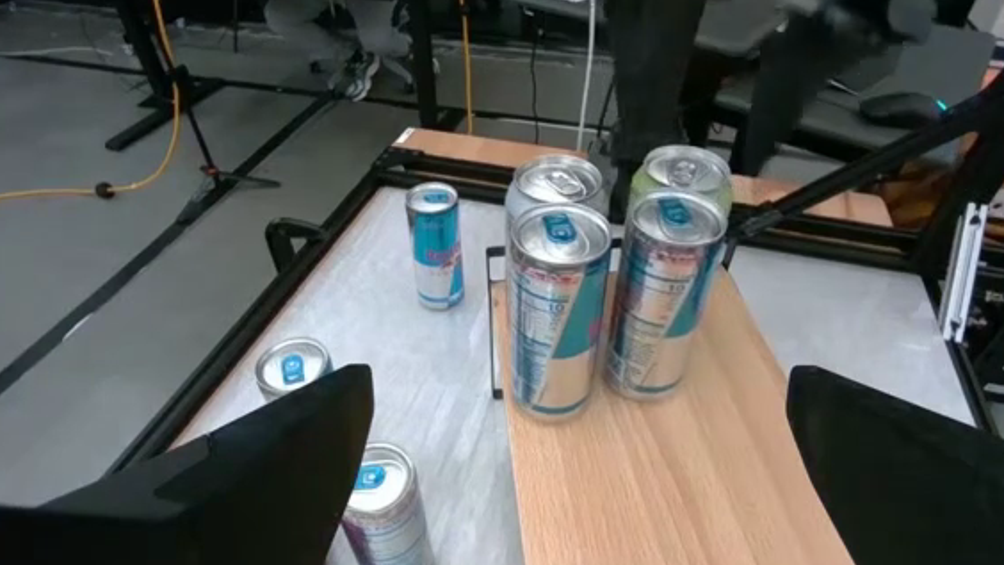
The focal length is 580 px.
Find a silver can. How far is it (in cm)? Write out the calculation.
Location: (294, 362)
Opposite edges: (256, 382), (324, 348)
Size in pixels = √((324 - 256)² + (382 - 348)²) = 76 px
Actual size ≈ 5.2 cm
Distance from the camera = focal length × actual size / size in pixels = 580 × 5.2 / 76 = 39.7 cm
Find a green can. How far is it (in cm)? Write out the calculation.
Location: (686, 168)
Opposite edges: (635, 174), (731, 184)
Size in pixels = √((731 - 635)² + (184 - 174)²) = 97 px
Actual size ≈ 5.8 cm
Distance from the camera = focal length × actual size / size in pixels = 580 × 5.8 / 97 = 34.7 cm
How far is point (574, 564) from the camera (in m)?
0.304
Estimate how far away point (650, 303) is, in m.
0.322
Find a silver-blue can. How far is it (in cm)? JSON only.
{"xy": [433, 198], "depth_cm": 57.6}
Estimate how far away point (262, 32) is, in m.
3.503
